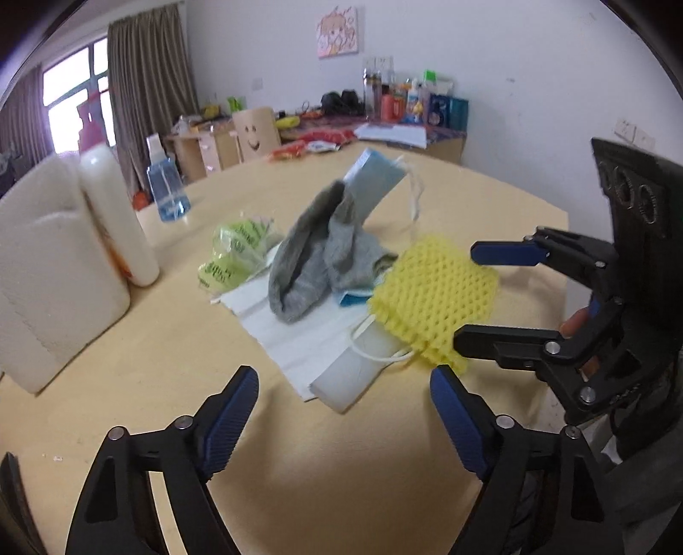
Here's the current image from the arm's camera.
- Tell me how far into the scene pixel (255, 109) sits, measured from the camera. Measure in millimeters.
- 730 millimetres
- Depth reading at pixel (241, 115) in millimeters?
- 825 millimetres
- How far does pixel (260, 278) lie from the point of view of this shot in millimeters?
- 195 millimetres
